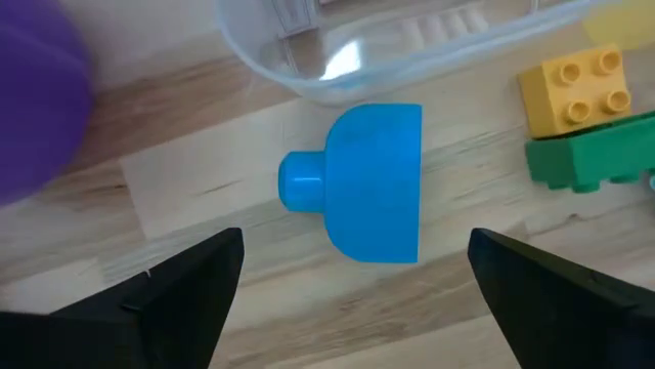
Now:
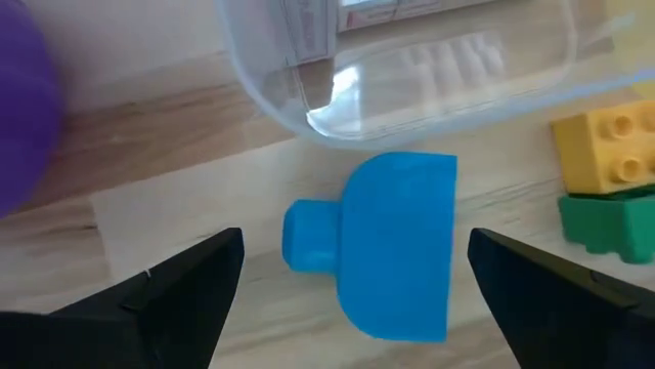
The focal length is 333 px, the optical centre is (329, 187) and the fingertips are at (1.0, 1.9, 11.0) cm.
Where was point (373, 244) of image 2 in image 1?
[352, 184]
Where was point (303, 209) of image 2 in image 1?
[295, 159]
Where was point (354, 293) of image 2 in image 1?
[338, 224]
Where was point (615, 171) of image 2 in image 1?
[567, 113]
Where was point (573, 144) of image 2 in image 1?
[534, 92]
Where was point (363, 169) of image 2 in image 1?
[342, 120]
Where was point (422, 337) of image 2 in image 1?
[396, 259]
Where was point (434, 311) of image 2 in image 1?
[405, 237]
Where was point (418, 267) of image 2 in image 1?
[390, 200]
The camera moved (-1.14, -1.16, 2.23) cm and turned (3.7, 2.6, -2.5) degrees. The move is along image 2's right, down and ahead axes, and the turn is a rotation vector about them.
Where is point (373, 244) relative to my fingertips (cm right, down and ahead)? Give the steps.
Same point in image 1: (352, 184)
Lens distortion: small
Without the rotation = (352, 184) rotated by (-3.7, -2.6, 2.5) degrees = (337, 206)
Shift in y = 206 - 244 = -38 px
Pixels from centre = 206 - 187 = 19 px
Depth = (focal length * move down - pixels from centre * move ahead) / shift = (333 * (-1.16) - 19 * 2.23) / (-38) = (-386.28 - 42.37) / (-38) = -428.65 / (-38) = 11.3 cm
Right of the camera = (x - centre x) * depth / focal length = (373 - 329) * 11.3 / 333 = 1.5 cm
Down from the camera = (y - centre y) * depth / focal length = (244 - 187) * 11.3 / 333 = 1.9 cm
Offset = (right, down, depth) - fingertips = (1.5, 1.9, 11.3) - (1.0, 1.9, 11.0) = (0.5, 0.0, 0.3) cm
Between the fingers? yes
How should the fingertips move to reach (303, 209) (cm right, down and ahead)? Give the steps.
Same point in image 1: (295, 159)
Lens distortion: small
Without the rotation = (295, 159) rotated by (-3.7, -2.6, 2.5) degrees = (281, 179)
Shift in y = 179 - 209 = -30 px
Pixels from centre = 179 - 187 = -8 px
Depth = (focal length * move down - pixels from centre * move ahead) / shift = (333 * (-1.16) - (-8) * 2.23) / (-30) = (-386.28 - (-17.84)) / (-30) = -368.44 / (-30) = 12.3 cm
Right of the camera = (x - centre x) * depth / focal length = (303 - 329) * 12.3 / 333 = -1.0 cm
Down from the camera = (y - centre y) * depth / focal length = (209 - 187) * 12.3 / 333 = 0.8 cm
Offset = (right, down, depth) - fingertips = (-1.0, 0.8, 12.3) - (1.0, 1.9, 11.0) = (-2.0, -1.1, 1.3) cm
Between the fingers? no
